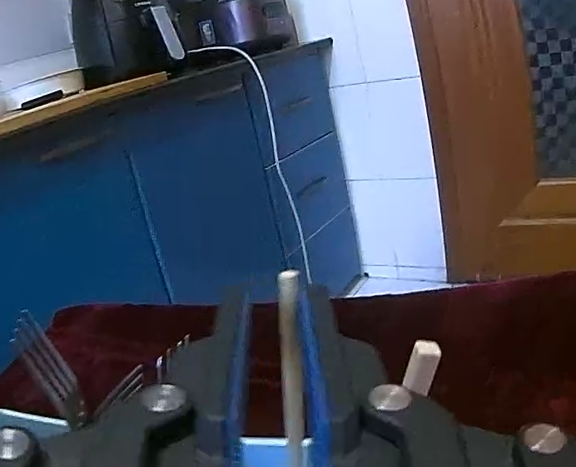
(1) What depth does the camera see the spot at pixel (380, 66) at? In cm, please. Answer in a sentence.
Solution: The depth is 138 centimeters.
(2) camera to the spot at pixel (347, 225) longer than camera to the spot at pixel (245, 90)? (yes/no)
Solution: Yes
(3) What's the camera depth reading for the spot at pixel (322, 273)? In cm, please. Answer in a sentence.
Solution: It's roughly 148 centimeters from the lens.
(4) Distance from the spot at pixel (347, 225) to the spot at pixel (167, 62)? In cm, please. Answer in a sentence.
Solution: My estimate is 77 centimeters.
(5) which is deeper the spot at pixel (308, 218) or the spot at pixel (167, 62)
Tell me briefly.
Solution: the spot at pixel (308, 218)
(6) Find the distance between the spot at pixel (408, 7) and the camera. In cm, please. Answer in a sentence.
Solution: The camera is 124 centimeters from the spot at pixel (408, 7).
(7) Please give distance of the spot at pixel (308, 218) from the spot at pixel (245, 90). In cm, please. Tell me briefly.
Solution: Around 41 centimeters, point to point.
